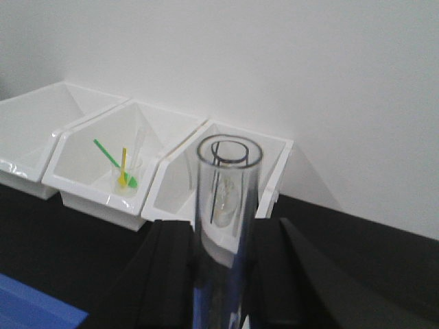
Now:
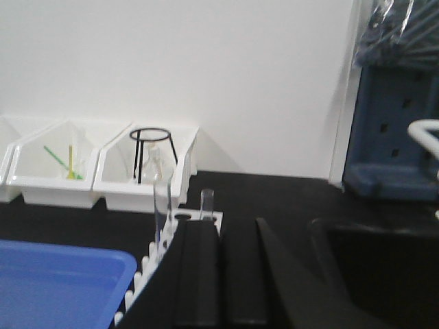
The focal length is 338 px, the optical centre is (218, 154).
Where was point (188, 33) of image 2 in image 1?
[310, 9]
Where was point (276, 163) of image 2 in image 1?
[394, 210]
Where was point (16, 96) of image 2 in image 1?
[80, 62]
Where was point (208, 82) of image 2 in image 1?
[321, 83]
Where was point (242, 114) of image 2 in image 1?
[361, 136]
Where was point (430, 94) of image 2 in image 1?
out of view
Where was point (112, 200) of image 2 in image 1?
hidden
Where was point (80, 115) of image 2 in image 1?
[148, 98]
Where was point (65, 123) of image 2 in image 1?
[129, 106]
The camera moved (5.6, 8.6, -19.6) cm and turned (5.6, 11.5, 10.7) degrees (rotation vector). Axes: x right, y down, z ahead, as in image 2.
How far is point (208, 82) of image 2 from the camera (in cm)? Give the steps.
Same point in image 1: (321, 83)
Lens distortion: small
Corrected for the turn = (321, 83) rotated by (-5.6, -11.5, -10.7) degrees = (238, 108)
Shift in x = 238 − 208 = 30 px
Pixels from centre = 238 − 218 = 20 px
Depth = (focal length × move right − pixels from centre × move ahead) ÷ shift = (338 × 5.6 − 20 × (-19.6)) ÷ 30 = (1892.8 − (-392)) ÷ 30 = 2284.8 ÷ 30 = 76.2 cm
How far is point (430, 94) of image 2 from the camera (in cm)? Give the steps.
Same point in image 1: out of view, so can't triangulate
Depth ≈ 69.6 cm
